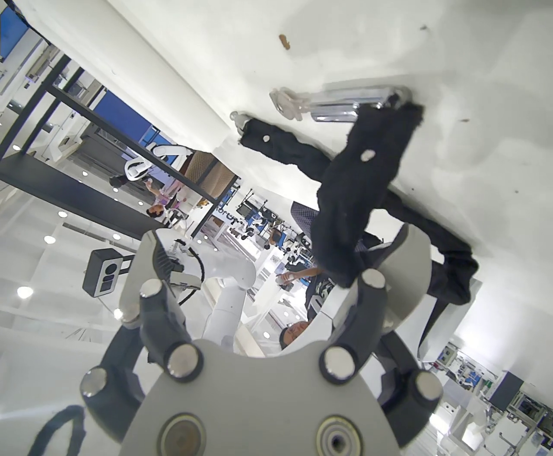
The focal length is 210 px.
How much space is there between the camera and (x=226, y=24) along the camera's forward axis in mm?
123

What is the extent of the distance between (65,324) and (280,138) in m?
5.30

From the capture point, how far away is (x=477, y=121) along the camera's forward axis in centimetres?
8.0

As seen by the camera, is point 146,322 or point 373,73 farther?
point 373,73

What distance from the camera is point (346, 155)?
10.1cm

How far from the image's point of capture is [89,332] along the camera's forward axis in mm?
3746

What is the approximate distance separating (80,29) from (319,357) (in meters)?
0.33

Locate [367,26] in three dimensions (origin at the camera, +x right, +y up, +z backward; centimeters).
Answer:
(4.1, 8.0, -7.7)

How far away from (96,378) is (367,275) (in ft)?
0.33

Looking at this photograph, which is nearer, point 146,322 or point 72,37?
point 146,322

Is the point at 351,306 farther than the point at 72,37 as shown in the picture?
No

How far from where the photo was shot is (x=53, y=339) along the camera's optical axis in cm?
324.0

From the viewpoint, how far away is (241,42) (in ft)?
0.43

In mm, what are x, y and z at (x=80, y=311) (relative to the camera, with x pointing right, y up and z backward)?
(-3617, -1748, -3916)

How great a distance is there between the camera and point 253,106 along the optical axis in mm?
200

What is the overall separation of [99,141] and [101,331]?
173.98 inches

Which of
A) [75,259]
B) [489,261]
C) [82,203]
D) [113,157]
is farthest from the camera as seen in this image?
[113,157]

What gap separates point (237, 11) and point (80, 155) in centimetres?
720.2

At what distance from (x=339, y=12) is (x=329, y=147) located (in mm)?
106

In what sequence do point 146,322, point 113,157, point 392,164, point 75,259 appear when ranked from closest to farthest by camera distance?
point 146,322 < point 392,164 < point 75,259 < point 113,157

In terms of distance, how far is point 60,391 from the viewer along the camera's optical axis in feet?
9.14

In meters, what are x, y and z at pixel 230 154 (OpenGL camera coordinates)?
(-0.081, 0.152, -0.465)

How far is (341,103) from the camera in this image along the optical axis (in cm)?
12.3
